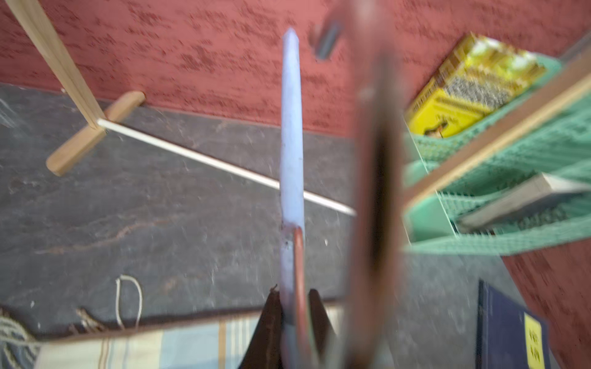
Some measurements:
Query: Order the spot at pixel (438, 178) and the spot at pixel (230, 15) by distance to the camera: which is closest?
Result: The closer one is the spot at pixel (438, 178).
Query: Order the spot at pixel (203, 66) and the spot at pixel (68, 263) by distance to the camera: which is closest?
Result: The closer one is the spot at pixel (68, 263).
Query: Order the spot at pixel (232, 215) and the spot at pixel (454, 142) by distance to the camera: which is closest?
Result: The closer one is the spot at pixel (232, 215).
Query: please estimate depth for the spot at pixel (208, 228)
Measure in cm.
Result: The depth is 36.7 cm.
